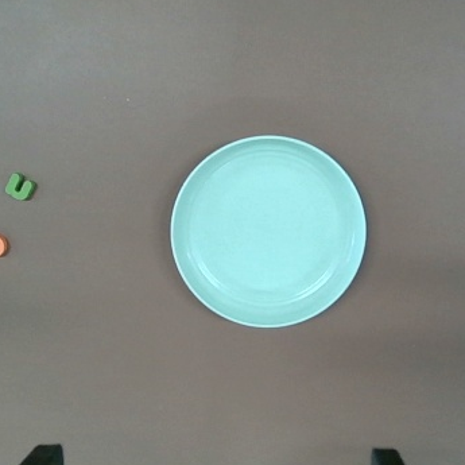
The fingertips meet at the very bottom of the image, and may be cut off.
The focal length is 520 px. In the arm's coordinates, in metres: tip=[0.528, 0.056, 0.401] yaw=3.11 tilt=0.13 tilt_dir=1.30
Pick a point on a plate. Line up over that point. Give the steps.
Plate: pixel (267, 228)
Where the gripper would land: (253, 237)
Error right in the picture ≈ 0.015 m
Error up in the picture ≈ 0.009 m
Picture right, in the arm's axes = (cos(yaw), sin(yaw)) = (cos(3.11), sin(3.11)) = (-1.000, 0.032)
Picture up, in the arm's axes = (-sin(yaw), cos(yaw)) = (-0.032, -1.000)
Move = error right * picture right + error up * picture up = 0.015 * (-1.000, 0.032) + 0.009 * (-0.032, -1.000) = (-0.015, -0.009) m
Target = tip + move = (0.528, 0.056) + (-0.015, -0.009) = (0.513, 0.047) m
Distance to move = sqrt((-0.015)^2 + (-0.009)^2) = 0.017 m
Lined up to begin with (within 0.02 m)? 0.017 < 0.02, so yes
